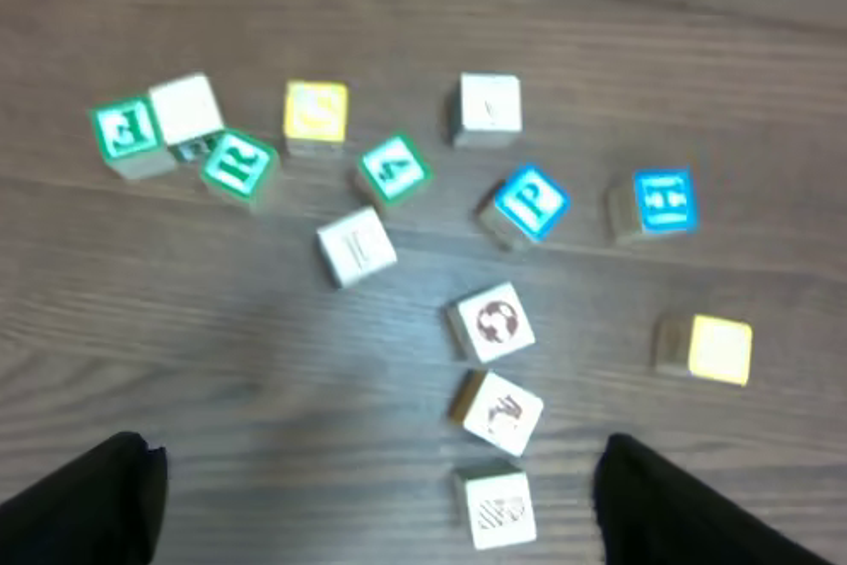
**Question:** Which one, the yellow cube @ (316, 113) or the green-faced cube @ (127, 128), is not the leftmost of the two?
A. the yellow cube B. the green-faced cube
**Answer:** A.

**Question:** Is it true or false that the yellow cube @ (316, 113) lies on the side of the green-faced cube @ (127, 128) opposite the left?
A. true B. false
**Answer:** A.

**Question:** If the white cube @ (183, 106) were dragged vertically to the bottom of the photo, would the bottom-left quarter contain it?
A. yes B. no
**Answer:** A.

